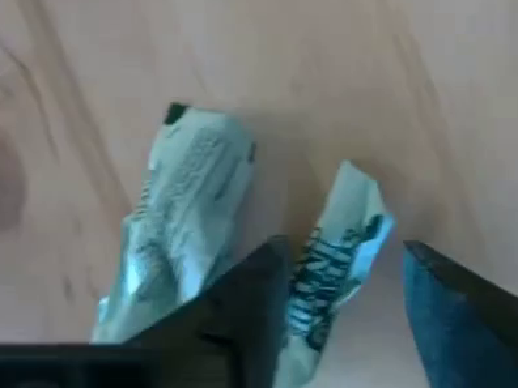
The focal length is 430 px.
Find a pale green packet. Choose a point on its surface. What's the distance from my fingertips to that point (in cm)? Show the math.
Where the fingertips would meet: pixel (351, 264), depth ≈ 11.0 cm
Pale green packet: pixel (196, 178), depth ≈ 8.5 cm
Forward = object depth − fingertip depth = 8.5 − 11.0 = -2.5 cm
Right of the fingertips ≈ -3.3 cm
Down from the fingertips ≈ -2.1 cm
Straight-line distance = √(forward² + right² + down²) = √((-2.5)² + (-3.3)² + (-2.1)²) = 4.6 cm
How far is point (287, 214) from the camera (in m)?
0.106
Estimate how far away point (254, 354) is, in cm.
7.0
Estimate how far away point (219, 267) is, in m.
0.090
